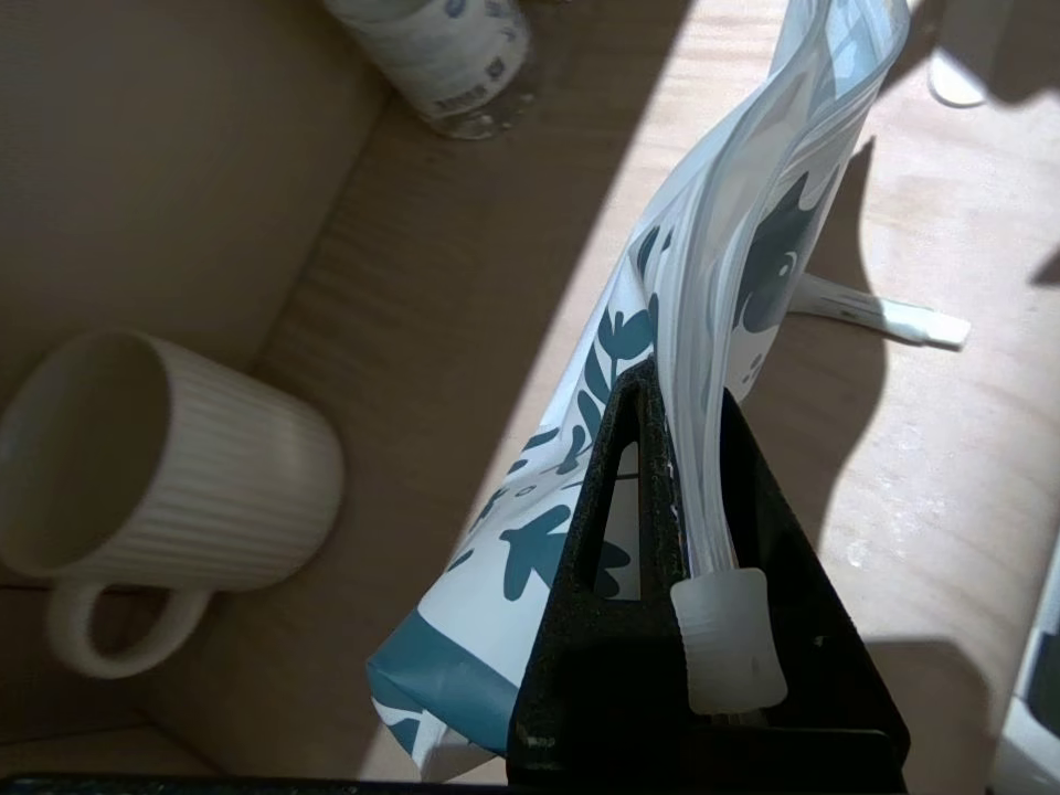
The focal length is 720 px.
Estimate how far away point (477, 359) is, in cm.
32.1
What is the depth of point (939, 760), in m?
0.229
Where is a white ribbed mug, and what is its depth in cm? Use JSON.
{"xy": [166, 474], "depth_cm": 23.2}
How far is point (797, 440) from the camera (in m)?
0.267
